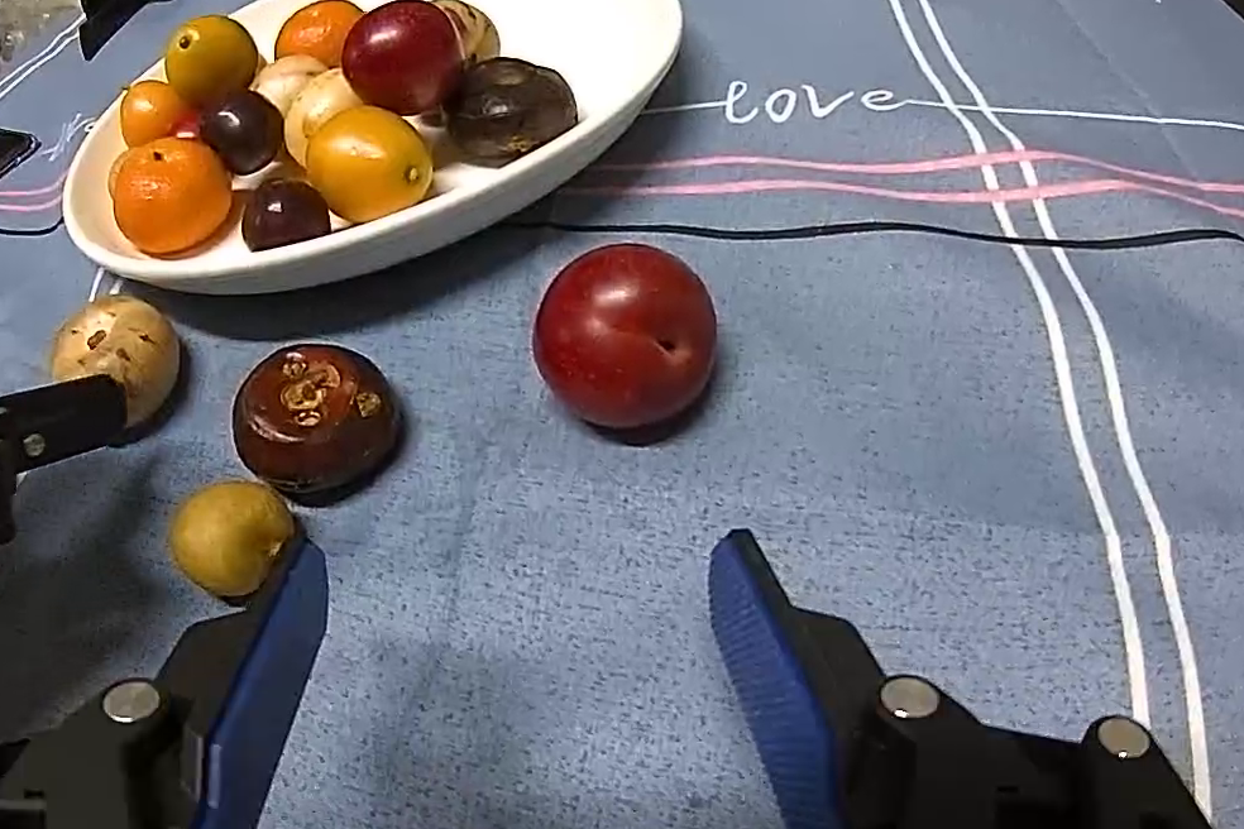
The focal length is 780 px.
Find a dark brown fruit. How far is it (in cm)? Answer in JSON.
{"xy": [317, 411], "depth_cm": 18.1}
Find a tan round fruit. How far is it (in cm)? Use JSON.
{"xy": [226, 537], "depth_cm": 15.6}
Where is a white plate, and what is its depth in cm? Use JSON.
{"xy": [584, 12], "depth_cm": 30.8}
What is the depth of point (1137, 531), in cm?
12.7
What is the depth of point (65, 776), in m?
0.059
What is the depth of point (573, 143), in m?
0.208
